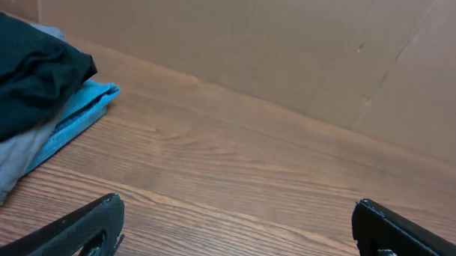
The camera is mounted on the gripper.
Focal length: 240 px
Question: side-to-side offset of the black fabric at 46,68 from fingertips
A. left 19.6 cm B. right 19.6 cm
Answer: A

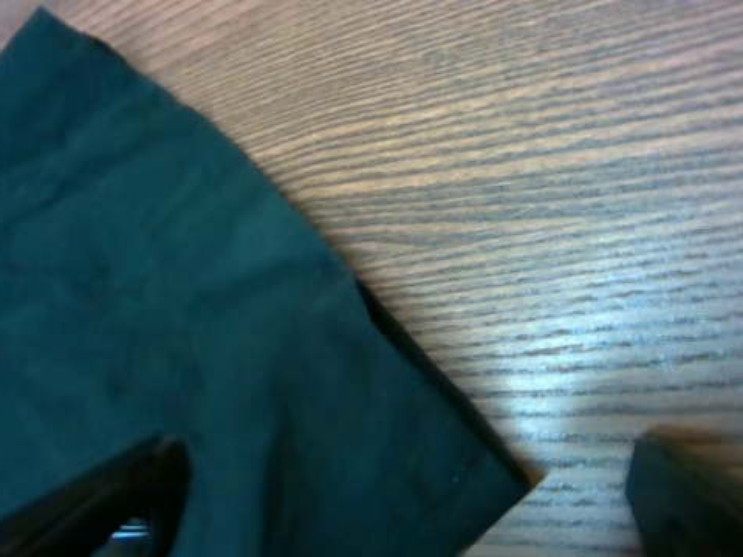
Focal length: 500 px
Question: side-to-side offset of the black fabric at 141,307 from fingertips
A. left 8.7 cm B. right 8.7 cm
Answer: A

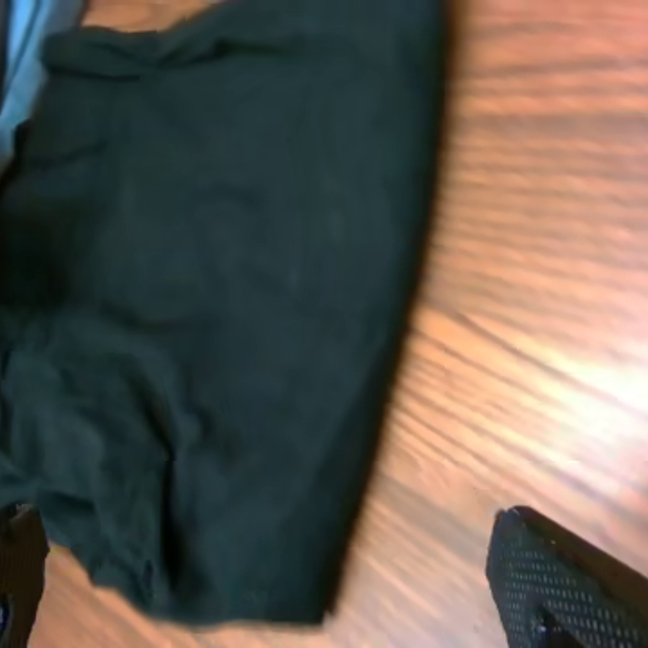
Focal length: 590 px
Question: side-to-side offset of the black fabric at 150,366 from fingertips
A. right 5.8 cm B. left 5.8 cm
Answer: B

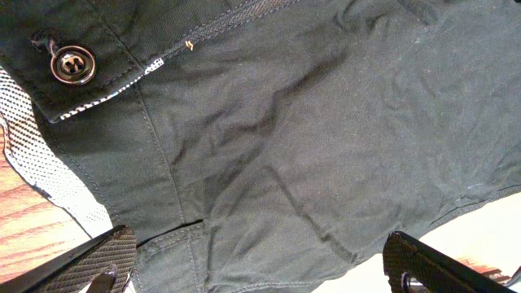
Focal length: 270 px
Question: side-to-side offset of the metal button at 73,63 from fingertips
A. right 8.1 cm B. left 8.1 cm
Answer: B

